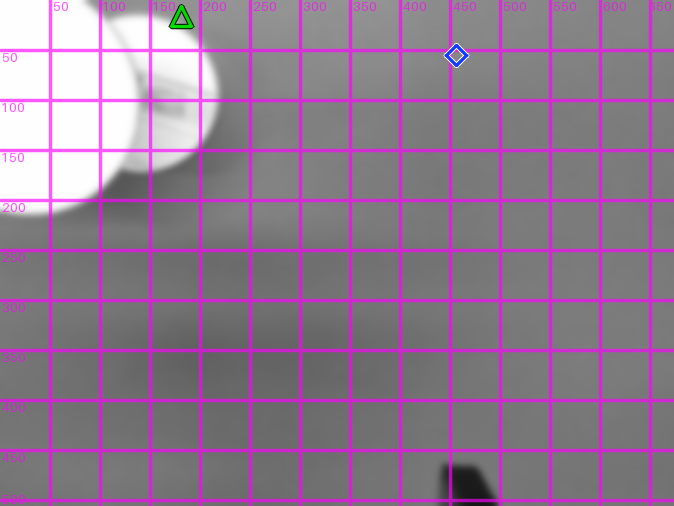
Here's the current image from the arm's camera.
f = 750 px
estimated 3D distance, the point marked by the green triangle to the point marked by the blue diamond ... 21.6 centimetres.
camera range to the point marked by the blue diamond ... 58.6 centimetres.
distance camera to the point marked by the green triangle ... 56.0 centimetres.
